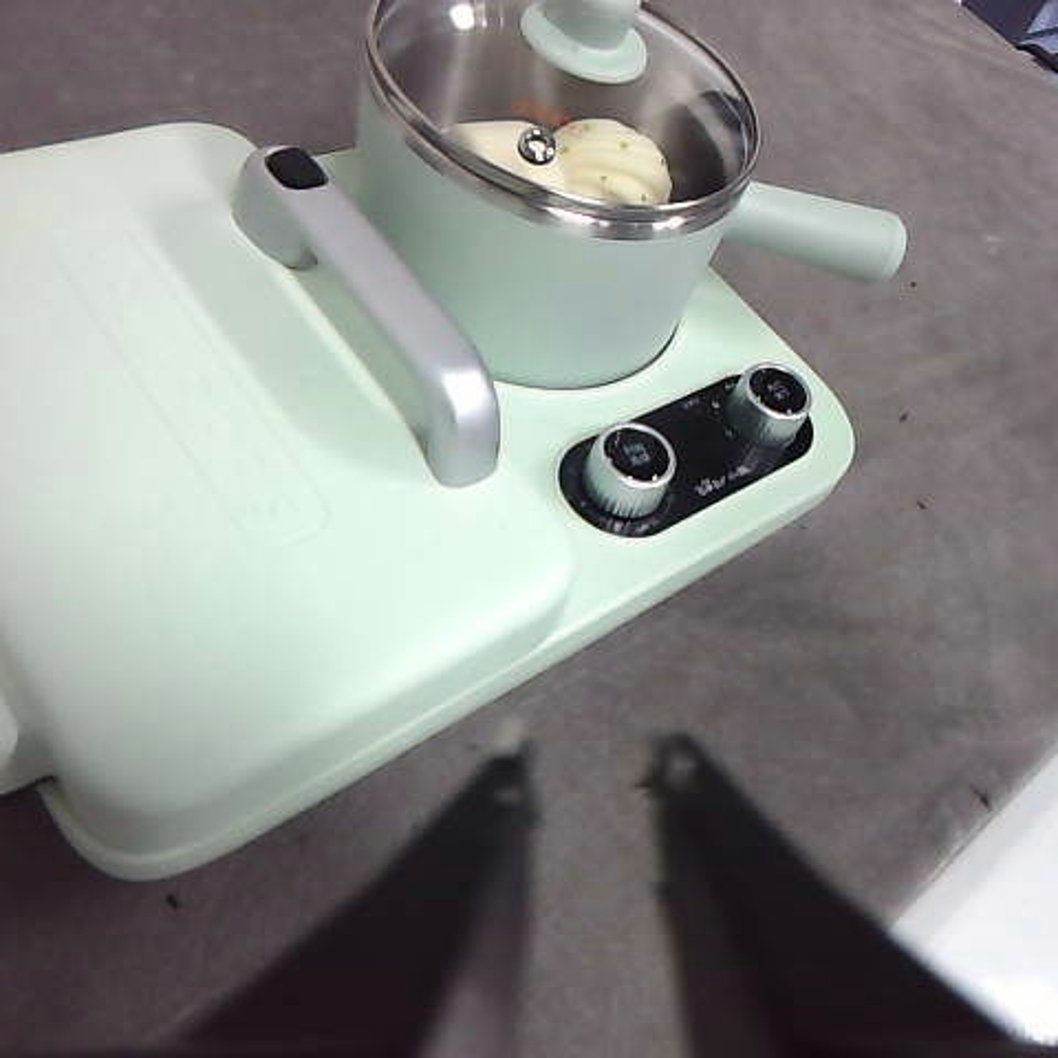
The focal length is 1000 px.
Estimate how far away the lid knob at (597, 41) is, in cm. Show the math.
Physical size ≈ 4.2 cm
Opposite edges: (527, 41), (642, 41)
Size in pixels = 642 − 527 = 115 px
Distance = focal length × physical size ÷ size in pixels = 1000 × 4.2 ÷ 115 = 36.5 cm
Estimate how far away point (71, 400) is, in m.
0.309
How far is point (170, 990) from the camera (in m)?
0.305
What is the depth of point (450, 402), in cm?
31.0
